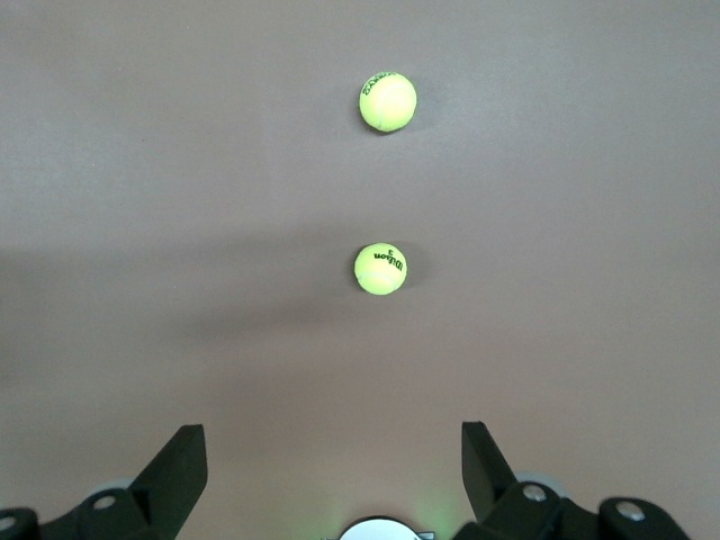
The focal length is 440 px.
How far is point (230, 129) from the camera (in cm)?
56.8
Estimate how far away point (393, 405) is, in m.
0.662
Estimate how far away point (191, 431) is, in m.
0.154
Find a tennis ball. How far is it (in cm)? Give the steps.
Location: (388, 98)
Endpoints: (359, 101), (415, 101)
Apparent span = 415 − 359 = 56 px
Physical span ≈ 6.6 cm
Depth = focal length × physical span / apparent span = 440 × 6.6 / 56 = 51.9 cm
